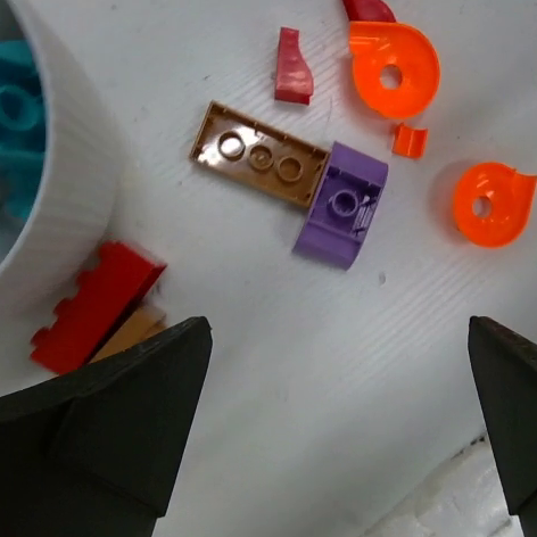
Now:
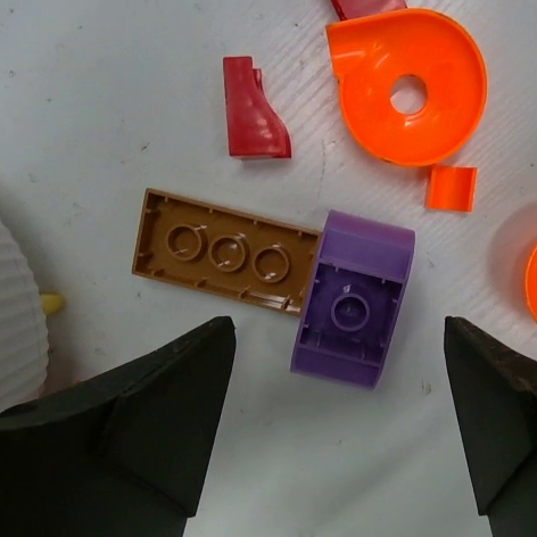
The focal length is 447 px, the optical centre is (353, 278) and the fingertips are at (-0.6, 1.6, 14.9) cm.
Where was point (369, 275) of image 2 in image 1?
[360, 179]
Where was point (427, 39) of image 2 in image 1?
[407, 44]
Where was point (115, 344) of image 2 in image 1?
[154, 219]
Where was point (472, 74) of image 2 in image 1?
[431, 72]
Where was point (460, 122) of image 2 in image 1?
[421, 99]
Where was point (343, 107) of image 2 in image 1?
[353, 74]
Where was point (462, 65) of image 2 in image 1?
[426, 66]
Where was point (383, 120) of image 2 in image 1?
[376, 88]
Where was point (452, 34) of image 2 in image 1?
[423, 45]
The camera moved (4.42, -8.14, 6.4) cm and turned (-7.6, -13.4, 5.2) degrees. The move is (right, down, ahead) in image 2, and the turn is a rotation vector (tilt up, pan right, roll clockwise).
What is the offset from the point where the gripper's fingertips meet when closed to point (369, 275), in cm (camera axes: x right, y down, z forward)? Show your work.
In image 1: (360, 179)
Lens distortion: small
Corrected for the turn = (360, 179) rotated by (7.6, 13.4, -5.2) degrees = (457, 105)
Disparity in y = 105 − 275 = -170 px
Pixels from centre = 105 − 278 = -173 px
Depth = (focal length × move down − pixels from centre × move ahead) ÷ disparity = (447 × (-8.14) − (-173) × 6.4) ÷ (-170) = (-3638.58 − (-1107.2)) ÷ (-170) = -2531.38 ÷ (-170) = 14.9 cm
Right of the camera = (x − centre x) × depth ÷ focal length = (369 − 353) × 14.9 ÷ 447 = 0.5 cm
Down from the camera = (y − centre y) × depth ÷ focal length = (275 − 278) × 14.9 ÷ 447 = -0.1 cm
Offset = (right, down, depth) − fingertips = (0.5, -0.1, 14.9) − (-0.6, 1.6, 14.9) = (1.1, -1.7, 0.0) cm
Between the fingers? maybe
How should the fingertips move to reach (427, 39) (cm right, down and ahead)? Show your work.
In image 1: (407, 44)
Lens distortion: small
Corrected for the turn = (407, 44) rotated by (7.6, 13.4, -5.2) degrees = (500, -64)
Disparity in y = -64 − 39 = -103 px
Pixels from centre = -64 − 278 = -342 px
Depth = (focal length × move down − pixels from centre × move ahead) ÷ disparity = (447 × (-8.14) − (-342) × 6.4) ÷ (-103) = (-3638.58 − (-2188.8)) ÷ (-103) = -1449.78 ÷ (-103) = 14.1 cm
Right of the camera = (x − centre x) × depth ÷ focal length = (427 − 353) × 14.1 ÷ 447 = 2.3 cm
Down from the camera = (y − centre y) × depth ÷ focal length = (39 − 278) × 14.1 ÷ 447 = -7.5 cm
Offset = (right, down, depth) − fingertips = (2.3, -7.5, 14.1) − (-0.6, 1.6, 14.9) = (2.9, -9.1, -0.8) cm
Between the fingers? no
